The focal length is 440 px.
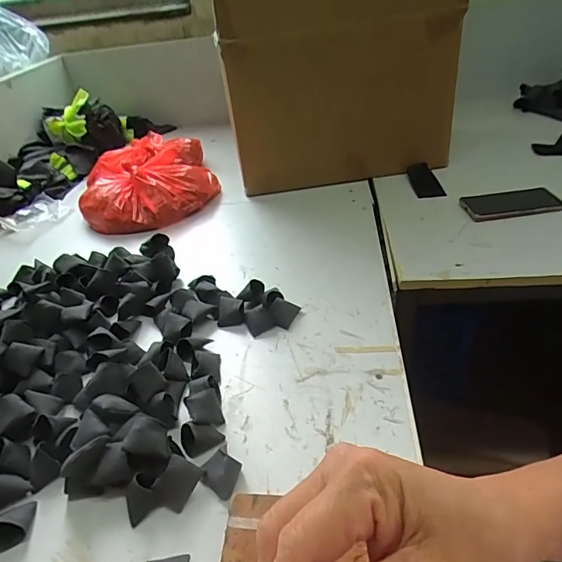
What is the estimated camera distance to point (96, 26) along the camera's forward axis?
1279 mm

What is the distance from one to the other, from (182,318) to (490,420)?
35.26 inches

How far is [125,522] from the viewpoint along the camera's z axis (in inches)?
16.23

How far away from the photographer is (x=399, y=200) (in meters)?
0.855

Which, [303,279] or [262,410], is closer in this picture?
[262,410]

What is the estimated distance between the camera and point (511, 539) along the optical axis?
0.575ft

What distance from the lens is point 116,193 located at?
89.6cm

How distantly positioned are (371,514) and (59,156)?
1.213 m

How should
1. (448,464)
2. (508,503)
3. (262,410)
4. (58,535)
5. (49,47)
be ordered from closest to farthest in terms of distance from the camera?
(508,503)
(58,535)
(262,410)
(448,464)
(49,47)

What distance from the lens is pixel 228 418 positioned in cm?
50.3

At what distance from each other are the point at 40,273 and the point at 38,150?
1.911 feet

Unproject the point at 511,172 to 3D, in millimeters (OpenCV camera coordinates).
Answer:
(474, -223, 897)

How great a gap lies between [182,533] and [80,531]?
0.099m

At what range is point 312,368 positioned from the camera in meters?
0.547

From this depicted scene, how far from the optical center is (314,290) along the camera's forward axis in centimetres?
66.4

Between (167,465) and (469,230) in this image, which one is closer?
(167,465)

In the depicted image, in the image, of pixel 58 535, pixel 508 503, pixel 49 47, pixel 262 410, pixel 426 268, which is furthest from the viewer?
pixel 49 47

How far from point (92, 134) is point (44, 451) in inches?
37.21

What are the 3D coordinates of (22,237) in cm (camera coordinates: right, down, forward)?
(-53.4, -8.9, 90.1)

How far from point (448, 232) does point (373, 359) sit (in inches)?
12.42

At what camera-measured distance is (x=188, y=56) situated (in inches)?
49.42

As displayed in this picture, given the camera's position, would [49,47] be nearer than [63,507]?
No

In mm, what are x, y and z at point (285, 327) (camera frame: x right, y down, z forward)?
(6, 65, 614)
